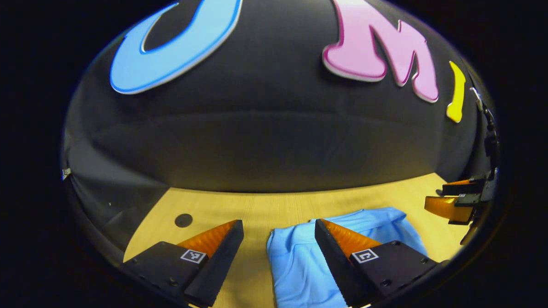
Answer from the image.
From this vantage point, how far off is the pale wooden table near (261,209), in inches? 12.7 inches.
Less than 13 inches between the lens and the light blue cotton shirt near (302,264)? Yes.
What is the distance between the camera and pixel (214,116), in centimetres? 20.1 centimetres.
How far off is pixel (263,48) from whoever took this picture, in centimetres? 14.2 centimetres.
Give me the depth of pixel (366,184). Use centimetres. 34.6 centimetres.
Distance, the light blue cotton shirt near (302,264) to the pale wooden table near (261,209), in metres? 0.173 metres.
